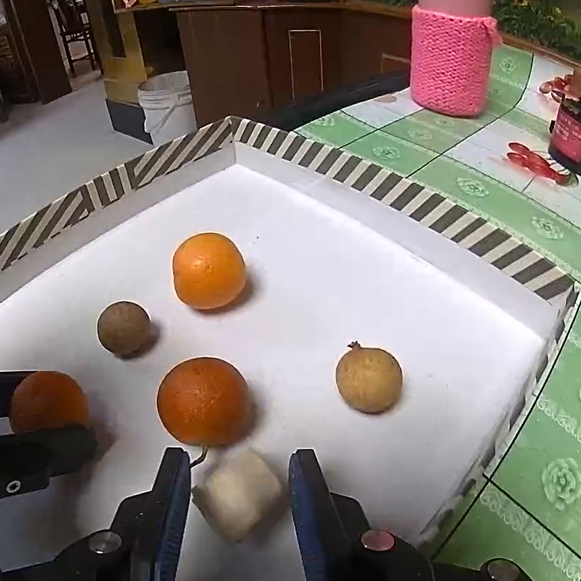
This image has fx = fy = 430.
(1) Counting pixel columns from the left edge, does the small brown fruit at x=121, y=326 come before the middle column?
Solution: Yes.
(2) If the image were flipped only top to bottom, which side of the small brown fruit at x=121, y=326 would the small tan fruit at x=369, y=376 be on, left or right?
Solution: Right.
